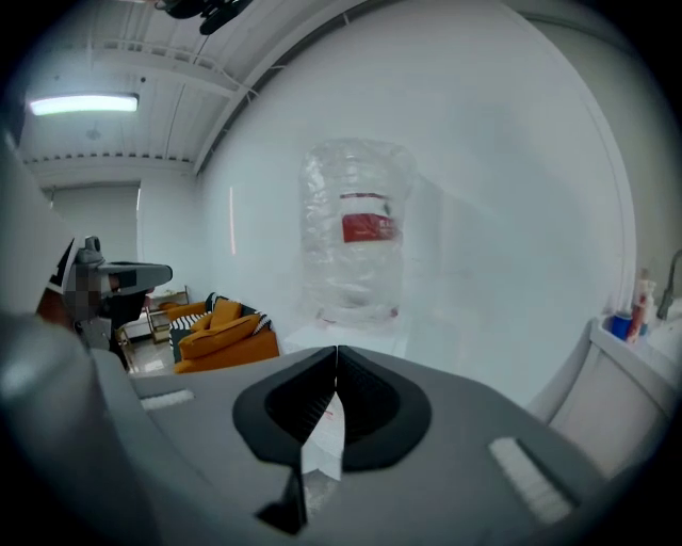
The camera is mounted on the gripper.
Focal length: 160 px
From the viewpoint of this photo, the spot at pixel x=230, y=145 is 139 centimetres away.
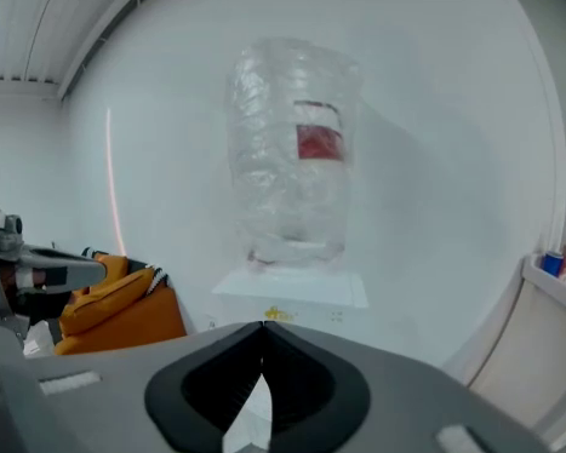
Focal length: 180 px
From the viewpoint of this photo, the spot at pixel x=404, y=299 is 60 centimetres away.
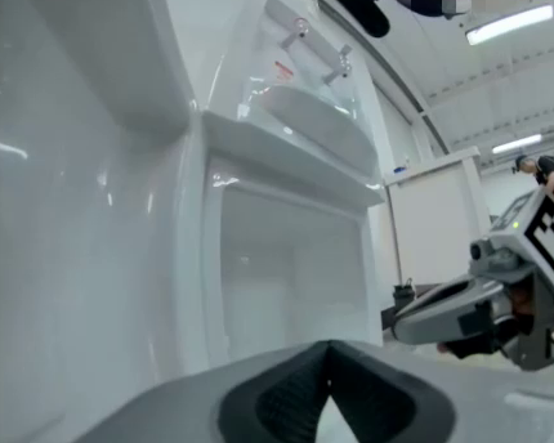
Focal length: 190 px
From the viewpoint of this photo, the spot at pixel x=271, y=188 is 21 centimetres away.
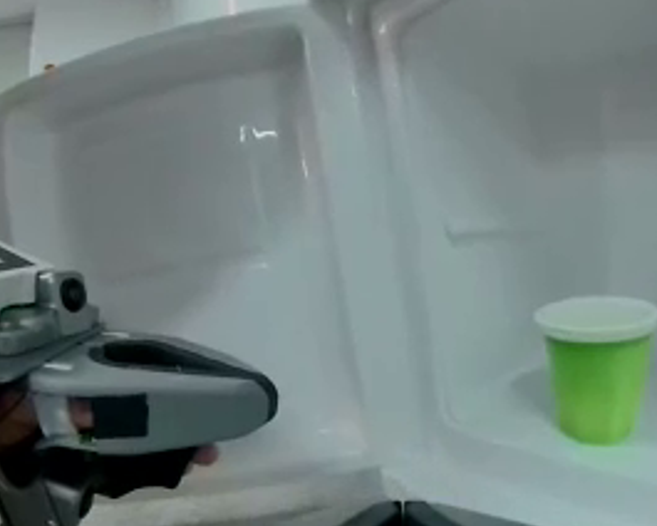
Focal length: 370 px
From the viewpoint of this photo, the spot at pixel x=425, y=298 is 24 centimetres away.
